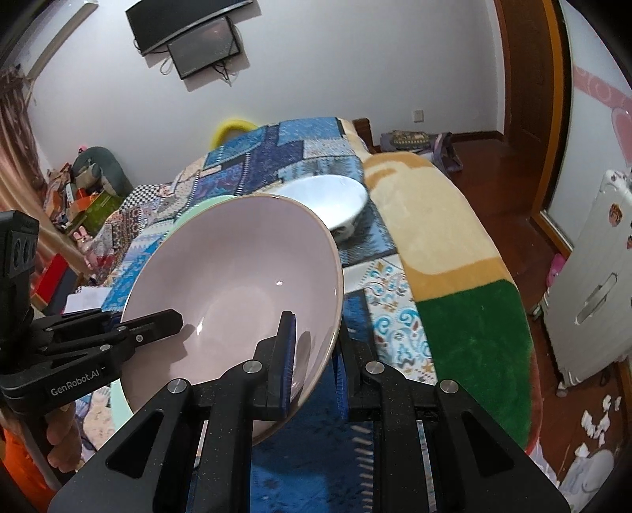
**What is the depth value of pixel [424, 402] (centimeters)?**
6.2 centimeters

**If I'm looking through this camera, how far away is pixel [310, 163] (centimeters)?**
52.4 centimeters

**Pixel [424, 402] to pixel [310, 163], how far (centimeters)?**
53.6 centimeters

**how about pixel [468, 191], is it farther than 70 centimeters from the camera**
Yes

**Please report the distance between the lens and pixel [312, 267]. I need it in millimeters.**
135 millimeters

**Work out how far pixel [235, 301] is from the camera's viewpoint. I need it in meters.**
0.167 meters

